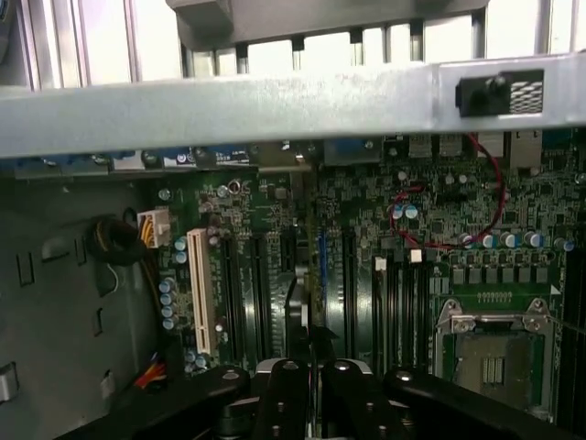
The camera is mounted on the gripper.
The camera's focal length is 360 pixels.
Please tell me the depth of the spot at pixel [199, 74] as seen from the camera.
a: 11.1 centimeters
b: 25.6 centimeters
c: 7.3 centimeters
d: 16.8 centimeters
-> b: 25.6 centimeters
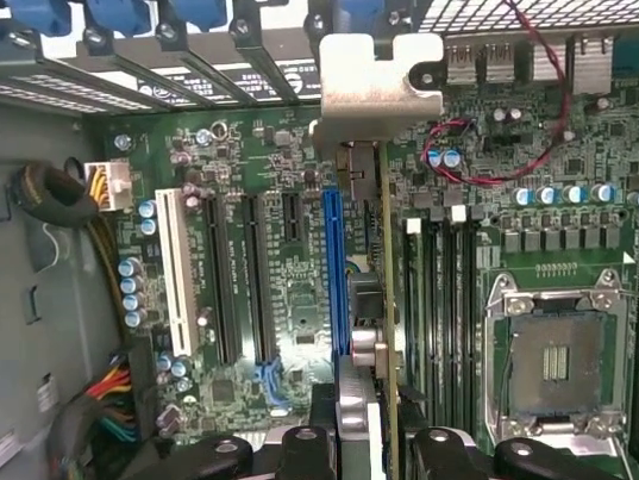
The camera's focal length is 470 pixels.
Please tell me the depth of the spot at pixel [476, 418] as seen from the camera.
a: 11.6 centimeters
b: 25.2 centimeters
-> b: 25.2 centimeters
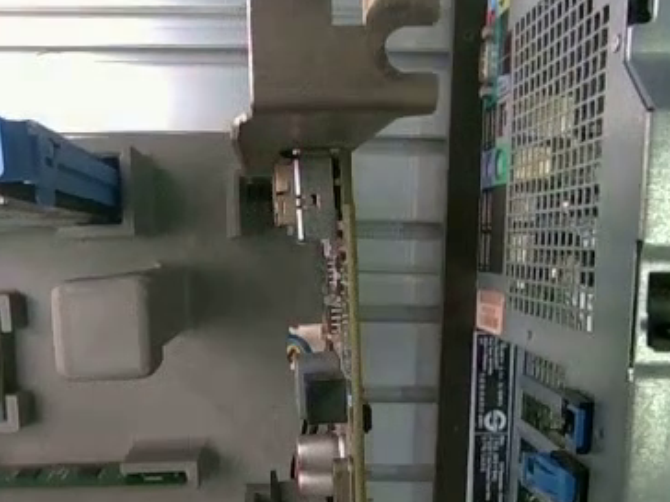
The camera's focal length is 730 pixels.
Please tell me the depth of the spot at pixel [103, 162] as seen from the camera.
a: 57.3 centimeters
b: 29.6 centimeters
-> b: 29.6 centimeters
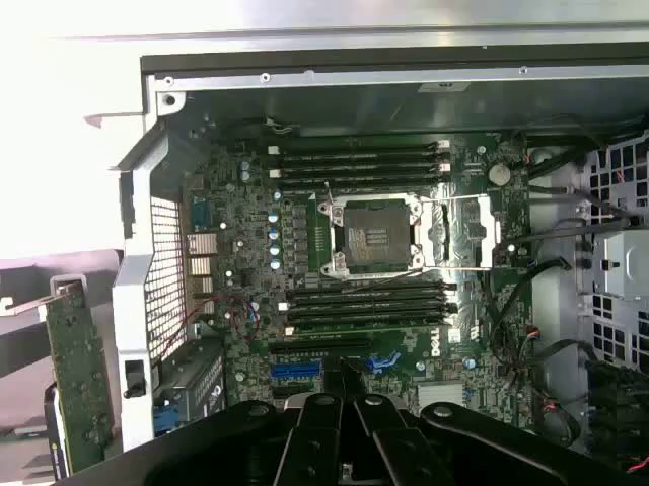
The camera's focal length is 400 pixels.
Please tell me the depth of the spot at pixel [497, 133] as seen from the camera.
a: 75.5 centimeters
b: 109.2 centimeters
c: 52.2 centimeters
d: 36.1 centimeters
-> d: 36.1 centimeters
